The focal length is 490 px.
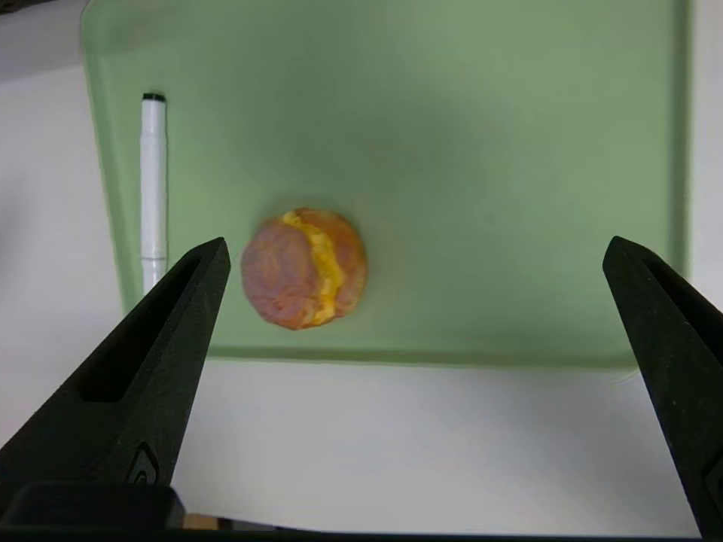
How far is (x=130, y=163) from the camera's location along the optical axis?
0.370m

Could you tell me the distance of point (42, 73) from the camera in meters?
0.386

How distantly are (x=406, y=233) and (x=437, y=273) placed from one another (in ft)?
0.105

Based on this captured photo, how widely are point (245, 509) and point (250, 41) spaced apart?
1.145 feet

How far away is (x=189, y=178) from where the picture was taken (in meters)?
0.355

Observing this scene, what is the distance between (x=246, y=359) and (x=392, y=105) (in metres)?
0.206

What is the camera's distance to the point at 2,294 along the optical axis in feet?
1.436

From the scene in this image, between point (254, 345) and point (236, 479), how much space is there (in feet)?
0.382

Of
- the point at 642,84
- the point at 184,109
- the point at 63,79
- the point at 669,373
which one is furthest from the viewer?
the point at 63,79

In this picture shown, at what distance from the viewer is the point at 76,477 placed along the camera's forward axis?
61 mm

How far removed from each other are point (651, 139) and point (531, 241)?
83 millimetres

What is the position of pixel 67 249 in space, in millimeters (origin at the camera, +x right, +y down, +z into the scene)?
(-242, -18, 406)

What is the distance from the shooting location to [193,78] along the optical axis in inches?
13.46

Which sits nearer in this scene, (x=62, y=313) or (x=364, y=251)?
(x=364, y=251)

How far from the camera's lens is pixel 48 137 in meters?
0.394

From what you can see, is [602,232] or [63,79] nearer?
[602,232]

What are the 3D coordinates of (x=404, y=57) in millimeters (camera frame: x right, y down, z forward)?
(26, -129, 295)

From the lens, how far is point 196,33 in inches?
13.23

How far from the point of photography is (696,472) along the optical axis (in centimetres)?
8.0

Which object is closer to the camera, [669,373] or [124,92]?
[669,373]

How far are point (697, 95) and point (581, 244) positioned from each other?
0.096 metres

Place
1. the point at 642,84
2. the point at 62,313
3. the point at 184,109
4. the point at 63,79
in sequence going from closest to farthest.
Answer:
the point at 642,84
the point at 184,109
the point at 63,79
the point at 62,313

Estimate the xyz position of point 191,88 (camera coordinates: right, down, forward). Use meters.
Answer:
(-0.118, -0.128, 0.344)
